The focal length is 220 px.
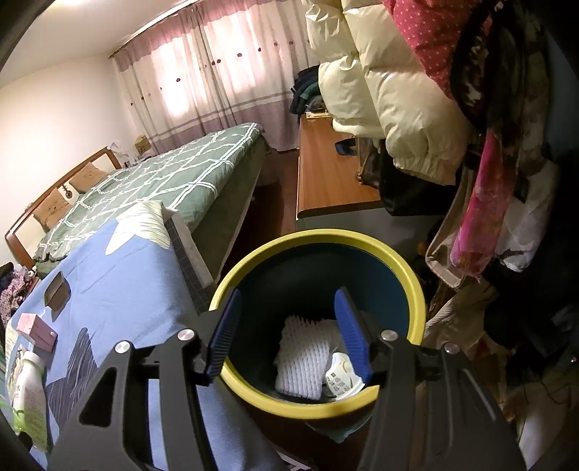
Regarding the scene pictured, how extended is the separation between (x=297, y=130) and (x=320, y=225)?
2.420 meters

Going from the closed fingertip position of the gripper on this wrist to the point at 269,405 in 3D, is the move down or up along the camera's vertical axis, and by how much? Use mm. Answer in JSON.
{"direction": "down", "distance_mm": 105}

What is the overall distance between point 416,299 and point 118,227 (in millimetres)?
490

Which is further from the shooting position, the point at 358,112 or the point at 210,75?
the point at 210,75

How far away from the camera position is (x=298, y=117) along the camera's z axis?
2.151 m

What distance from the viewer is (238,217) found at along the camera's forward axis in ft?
4.192

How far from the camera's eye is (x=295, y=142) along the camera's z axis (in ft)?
8.962

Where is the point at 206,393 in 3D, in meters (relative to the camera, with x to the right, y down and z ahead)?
(-0.061, 0.119, 0.131)

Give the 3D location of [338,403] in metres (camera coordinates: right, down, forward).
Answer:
(0.042, 0.134, 0.139)

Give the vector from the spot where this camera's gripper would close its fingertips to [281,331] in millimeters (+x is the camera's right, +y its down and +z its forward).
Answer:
(-9, 123, 226)

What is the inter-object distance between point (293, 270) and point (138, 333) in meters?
0.228

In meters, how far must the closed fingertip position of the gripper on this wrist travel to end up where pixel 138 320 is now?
0.176

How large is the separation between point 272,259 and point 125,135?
146.77 inches

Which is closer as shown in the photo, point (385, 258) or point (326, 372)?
point (385, 258)

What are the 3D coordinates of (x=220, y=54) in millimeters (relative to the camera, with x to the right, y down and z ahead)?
(-848, -2365, 2049)

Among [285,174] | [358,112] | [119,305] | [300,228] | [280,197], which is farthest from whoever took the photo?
[285,174]

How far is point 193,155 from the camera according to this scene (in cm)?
153.9

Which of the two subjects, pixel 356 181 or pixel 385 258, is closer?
pixel 385 258

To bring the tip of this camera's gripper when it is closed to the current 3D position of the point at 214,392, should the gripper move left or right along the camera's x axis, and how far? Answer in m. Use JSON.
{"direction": "left", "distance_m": 0.057}

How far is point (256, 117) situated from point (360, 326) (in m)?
3.015

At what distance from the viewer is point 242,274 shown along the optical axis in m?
0.289

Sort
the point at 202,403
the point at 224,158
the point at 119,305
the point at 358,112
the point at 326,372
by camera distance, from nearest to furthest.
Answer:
1. the point at 202,403
2. the point at 119,305
3. the point at 358,112
4. the point at 326,372
5. the point at 224,158

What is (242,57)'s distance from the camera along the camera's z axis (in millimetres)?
2101

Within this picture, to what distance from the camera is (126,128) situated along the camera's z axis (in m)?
2.534

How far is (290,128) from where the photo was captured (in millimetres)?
2620

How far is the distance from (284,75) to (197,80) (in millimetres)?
1182

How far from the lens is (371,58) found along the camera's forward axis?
171mm
